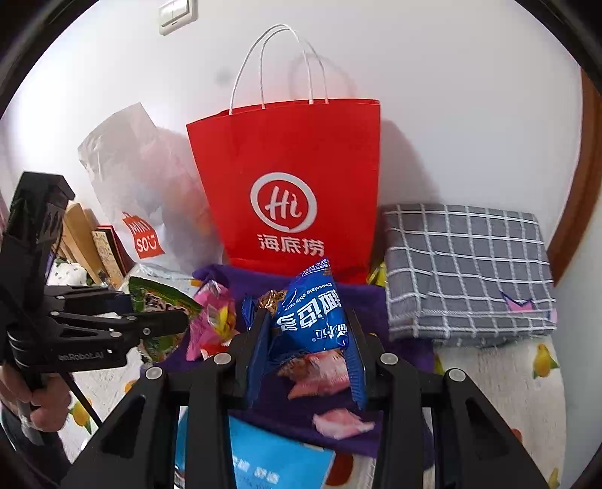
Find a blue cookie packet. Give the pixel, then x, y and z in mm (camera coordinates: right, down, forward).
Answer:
[312,312], at (3, 26, 107)

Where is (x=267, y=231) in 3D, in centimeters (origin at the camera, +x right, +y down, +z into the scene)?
(-5.3, -3.3, 31.4)

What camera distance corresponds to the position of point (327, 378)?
20.9cm

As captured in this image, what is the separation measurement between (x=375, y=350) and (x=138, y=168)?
34.8cm

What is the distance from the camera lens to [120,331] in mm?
102

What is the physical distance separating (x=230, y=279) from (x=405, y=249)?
0.280 meters

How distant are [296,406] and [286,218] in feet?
0.752

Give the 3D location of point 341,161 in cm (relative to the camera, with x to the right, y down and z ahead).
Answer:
(3.7, -9.8, 22.6)

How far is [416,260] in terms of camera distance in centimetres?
30.1

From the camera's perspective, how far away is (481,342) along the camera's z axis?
0.785 ft

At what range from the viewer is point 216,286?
29.9 centimetres

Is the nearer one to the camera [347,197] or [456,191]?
[347,197]

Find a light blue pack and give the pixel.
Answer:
[271,459]

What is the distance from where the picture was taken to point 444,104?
0.801ft

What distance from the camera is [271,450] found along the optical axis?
0.495 ft

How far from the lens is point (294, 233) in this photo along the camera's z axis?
0.302 metres

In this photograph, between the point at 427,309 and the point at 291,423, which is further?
the point at 427,309

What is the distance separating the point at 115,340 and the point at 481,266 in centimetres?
43.1

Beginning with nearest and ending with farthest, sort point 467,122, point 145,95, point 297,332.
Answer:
point 297,332
point 467,122
point 145,95
